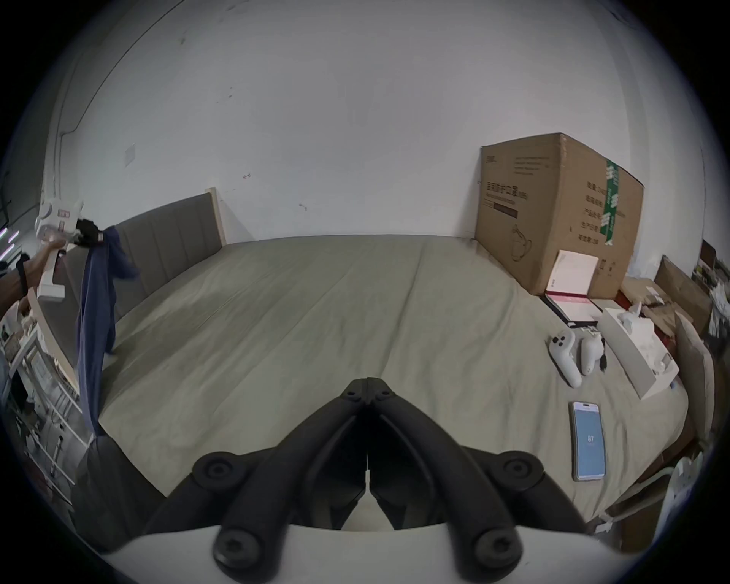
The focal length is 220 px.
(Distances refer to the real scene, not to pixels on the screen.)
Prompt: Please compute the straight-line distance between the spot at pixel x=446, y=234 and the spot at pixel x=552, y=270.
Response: 63.9 cm

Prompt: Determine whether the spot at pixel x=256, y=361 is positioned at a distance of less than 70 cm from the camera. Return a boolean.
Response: true

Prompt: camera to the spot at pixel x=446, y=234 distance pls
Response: 106.7 cm

